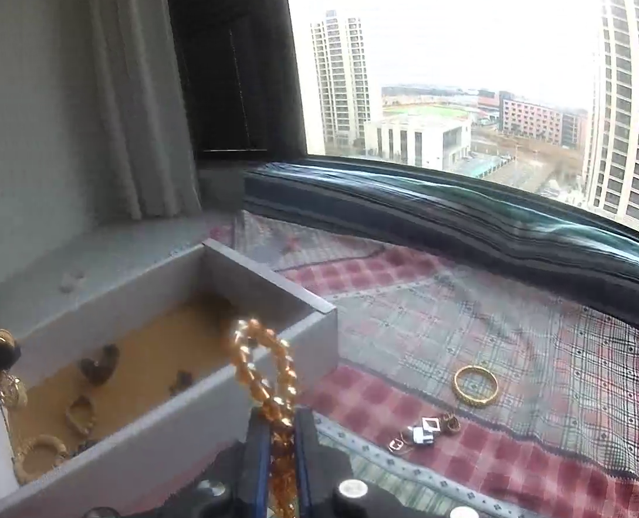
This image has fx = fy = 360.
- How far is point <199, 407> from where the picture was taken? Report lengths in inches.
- 12.1 in
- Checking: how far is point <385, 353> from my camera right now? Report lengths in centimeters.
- 47.3 cm
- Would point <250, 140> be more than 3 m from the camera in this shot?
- nope
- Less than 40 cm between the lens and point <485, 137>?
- nope
